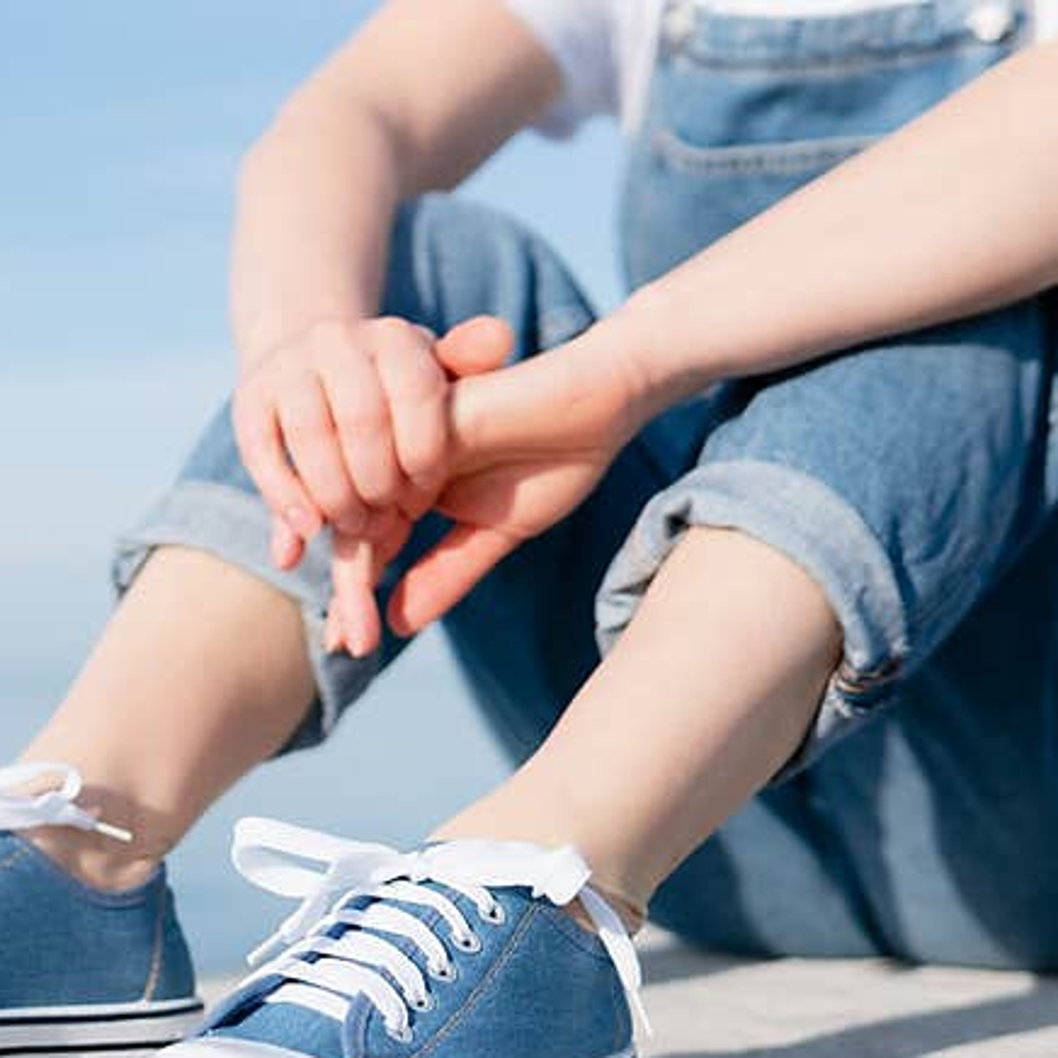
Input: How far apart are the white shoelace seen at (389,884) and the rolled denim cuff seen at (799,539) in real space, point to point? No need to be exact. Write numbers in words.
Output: Twenty-two centimetres
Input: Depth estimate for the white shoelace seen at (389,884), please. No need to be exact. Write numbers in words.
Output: One hundred forty centimetres
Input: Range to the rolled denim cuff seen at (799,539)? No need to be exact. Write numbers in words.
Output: One hundred forty-three centimetres
